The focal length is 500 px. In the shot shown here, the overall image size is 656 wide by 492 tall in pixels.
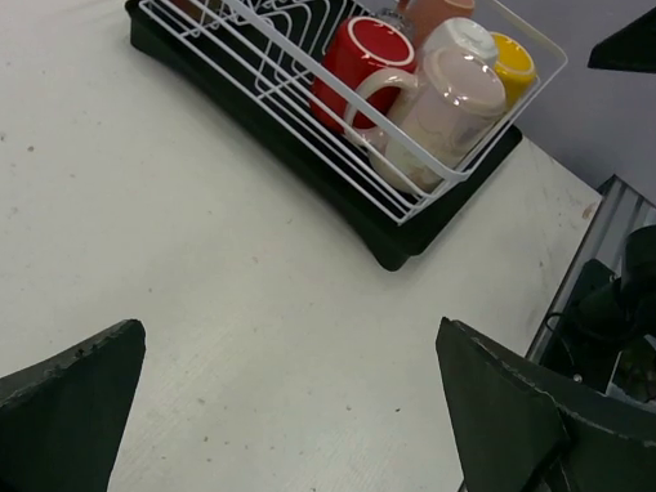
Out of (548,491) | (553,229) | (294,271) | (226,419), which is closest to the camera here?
(548,491)

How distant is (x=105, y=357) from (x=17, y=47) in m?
0.540

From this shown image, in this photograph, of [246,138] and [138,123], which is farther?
[246,138]

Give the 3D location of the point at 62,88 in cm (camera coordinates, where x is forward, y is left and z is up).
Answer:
(51.1, 27.3, 16.2)

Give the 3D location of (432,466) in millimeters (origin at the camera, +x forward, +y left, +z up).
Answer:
(428, -90, -191)

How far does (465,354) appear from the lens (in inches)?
4.76

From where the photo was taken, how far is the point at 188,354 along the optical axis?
1.336 ft

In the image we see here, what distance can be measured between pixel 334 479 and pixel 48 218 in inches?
12.96

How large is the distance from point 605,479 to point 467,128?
404 millimetres

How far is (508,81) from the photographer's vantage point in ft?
1.811

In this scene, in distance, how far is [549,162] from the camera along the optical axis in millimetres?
735

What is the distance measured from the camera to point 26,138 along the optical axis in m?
0.465

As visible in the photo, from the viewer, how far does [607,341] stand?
20.54 inches

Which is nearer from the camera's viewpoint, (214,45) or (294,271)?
(294,271)

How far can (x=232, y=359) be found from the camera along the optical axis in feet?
1.371

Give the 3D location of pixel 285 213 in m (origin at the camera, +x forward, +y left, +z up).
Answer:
(0.521, 0.044, 0.034)

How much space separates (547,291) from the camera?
0.591m

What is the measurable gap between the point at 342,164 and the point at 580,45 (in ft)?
1.376

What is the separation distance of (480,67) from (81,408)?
44.3 centimetres

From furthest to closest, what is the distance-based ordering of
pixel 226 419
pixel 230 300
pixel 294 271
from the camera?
pixel 294 271 > pixel 230 300 > pixel 226 419

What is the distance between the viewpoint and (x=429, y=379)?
1.552 feet

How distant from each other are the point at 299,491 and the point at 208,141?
35.7cm

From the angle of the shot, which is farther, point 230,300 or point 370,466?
point 230,300
